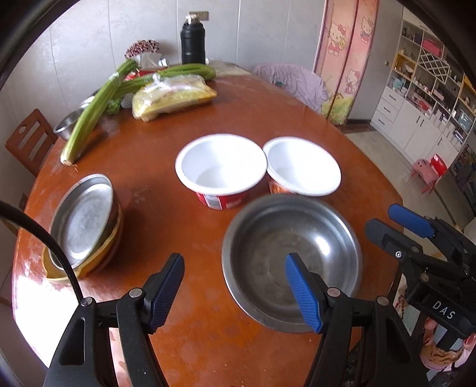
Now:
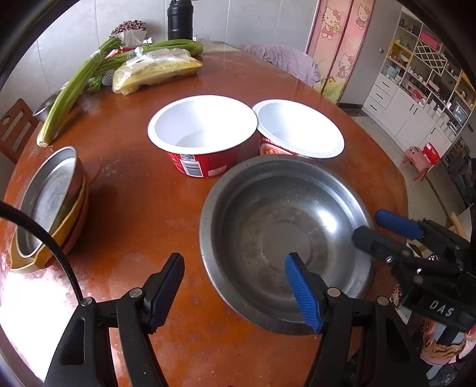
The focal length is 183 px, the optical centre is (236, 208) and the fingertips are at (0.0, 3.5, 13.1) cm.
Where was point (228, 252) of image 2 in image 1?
[242, 270]
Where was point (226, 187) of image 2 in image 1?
[242, 222]
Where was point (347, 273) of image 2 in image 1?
[339, 285]
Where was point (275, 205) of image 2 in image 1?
[280, 233]
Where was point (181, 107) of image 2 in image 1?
[201, 147]
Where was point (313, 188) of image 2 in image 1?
[312, 219]
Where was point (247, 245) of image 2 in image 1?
[257, 264]
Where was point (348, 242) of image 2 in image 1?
[339, 264]
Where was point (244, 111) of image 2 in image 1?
[255, 153]
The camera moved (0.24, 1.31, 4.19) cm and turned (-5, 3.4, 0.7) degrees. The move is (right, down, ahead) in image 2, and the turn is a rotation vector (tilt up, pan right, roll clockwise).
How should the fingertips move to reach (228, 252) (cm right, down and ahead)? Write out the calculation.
Same point in image 1: (242, 270)
Lens distortion: small
Without the rotation = (242, 270) rotated by (5, -3.4, -0.7) degrees = (232, 253)
Disparity in x = 232 - 228 = 4 px, too small to triangulate
Depth by eye ~ 13.3 cm
Right of the camera = (x - centre x) * depth / focal length = (228 - 236) * 13.3 / 183 = -0.6 cm
Down from the camera = (y - centre y) * depth / focal length = (252 - 208) * 13.3 / 183 = 3.2 cm
Offset = (right, down, depth) - fingertips = (-0.6, 3.2, 13.3) - (0.0, 3.5, 13.1) = (-0.6, -0.3, 0.2) cm
Between the fingers? yes
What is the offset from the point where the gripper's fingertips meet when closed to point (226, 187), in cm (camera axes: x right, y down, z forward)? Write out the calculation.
Same point in image 1: (242, 222)
Lens distortion: small
Without the rotation = (242, 222) rotated by (5, -3.4, -0.7) degrees = (231, 206)
Disparity in y = 206 - 187 = 19 px
Pixels from centre = 206 - 208 = -2 px
Depth = (focal length * move down - pixels from centre * move ahead) / disparity = (183 * 1.31 - (-2) * 4.19) / 19 = (239.73 - (-8.38)) / 19 = 248.11 / 19 = 13.1 cm
Right of the camera = (x - centre x) * depth / focal length = (226 - 236) * 13.1 / 183 = -0.7 cm
Down from the camera = (y - centre y) * depth / focal length = (187 - 208) * 13.1 / 183 = -1.5 cm
Offset = (right, down, depth) - fingertips = (-0.7, -1.5, 13.1) - (0.0, 3.5, 13.1) = (-0.7, -5.0, 0.0) cm
Between the fingers? no
